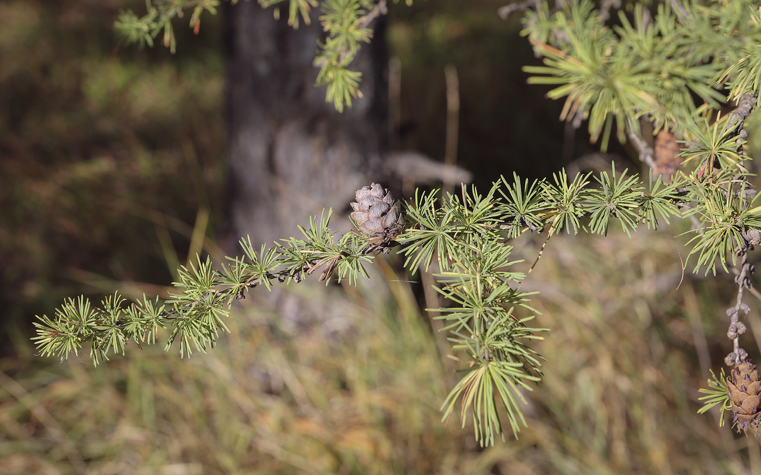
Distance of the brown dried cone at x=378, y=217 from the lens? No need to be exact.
Seen from the camera, the brown dried cone at x=378, y=217 lies at a depth of 27 cm.
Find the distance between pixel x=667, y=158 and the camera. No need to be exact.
The photo places pixel x=667, y=158 at a depth of 35 cm.
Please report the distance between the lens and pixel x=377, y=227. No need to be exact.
The camera is separated from pixel x=377, y=227 by 27 cm.
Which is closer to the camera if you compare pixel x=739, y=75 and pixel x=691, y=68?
Of pixel x=739, y=75 and pixel x=691, y=68, the lower depth value goes to pixel x=739, y=75.
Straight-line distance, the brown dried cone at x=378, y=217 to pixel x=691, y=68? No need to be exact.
The brown dried cone at x=378, y=217 and pixel x=691, y=68 are 22 cm apart.
